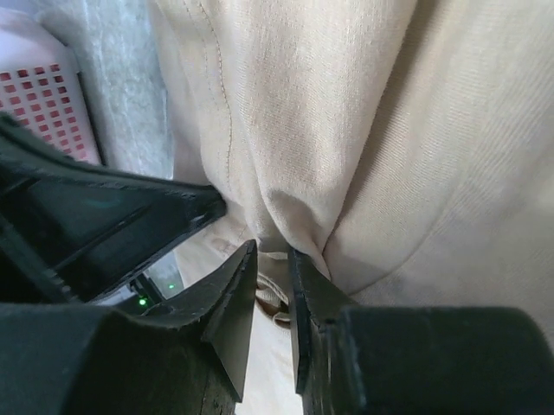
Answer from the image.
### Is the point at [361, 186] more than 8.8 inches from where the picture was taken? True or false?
false

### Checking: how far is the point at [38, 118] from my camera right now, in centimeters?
About 32.4 centimeters.

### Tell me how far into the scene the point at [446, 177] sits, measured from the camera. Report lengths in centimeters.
9.1 centimeters or so.

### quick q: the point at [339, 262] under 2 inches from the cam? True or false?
false

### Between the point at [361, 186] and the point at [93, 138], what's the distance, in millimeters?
366 millimeters

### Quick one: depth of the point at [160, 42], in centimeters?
About 16.9 centimeters from the camera.

